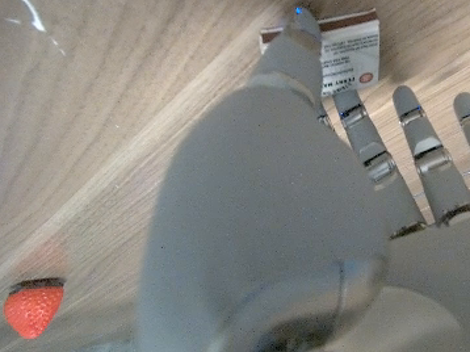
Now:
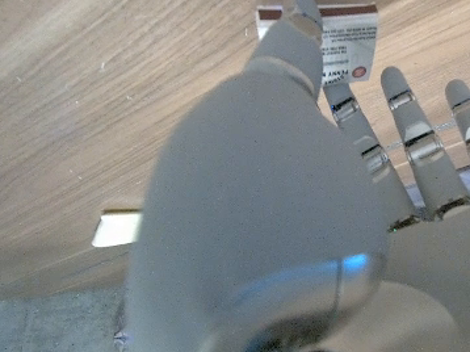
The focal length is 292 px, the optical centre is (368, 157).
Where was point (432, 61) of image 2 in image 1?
out of view
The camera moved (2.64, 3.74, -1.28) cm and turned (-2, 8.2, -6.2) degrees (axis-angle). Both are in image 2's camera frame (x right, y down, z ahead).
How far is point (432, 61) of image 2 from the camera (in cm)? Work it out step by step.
Same point in image 1: out of view, so can't triangulate
Depth by eye ≈ 27.7 cm
